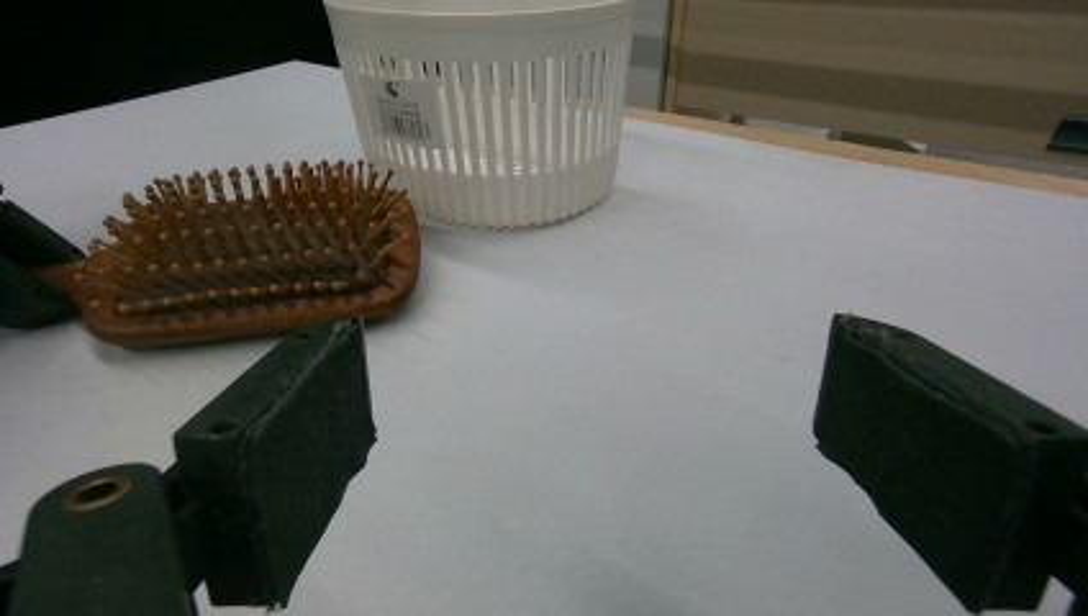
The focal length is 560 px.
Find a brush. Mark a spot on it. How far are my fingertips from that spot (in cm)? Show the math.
Where the fingertips would meet: at (586, 340), depth: about 11.2 cm
Brush: at (245, 257), depth: about 21.8 cm
Forward = object depth - fingertip depth = 21.8 - 11.2 = 10.6 cm
Right of the fingertips: about -12.5 cm
Down from the fingertips: about -2.6 cm
Total distance = sqrt(forward^2 + right^2 + down^2) = sqrt(10.6^2 + (-12.5)^2 + (-2.6)^2) = 16.6 cm
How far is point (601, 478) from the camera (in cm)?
16.1
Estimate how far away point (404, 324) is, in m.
0.222
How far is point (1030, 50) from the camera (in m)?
1.037
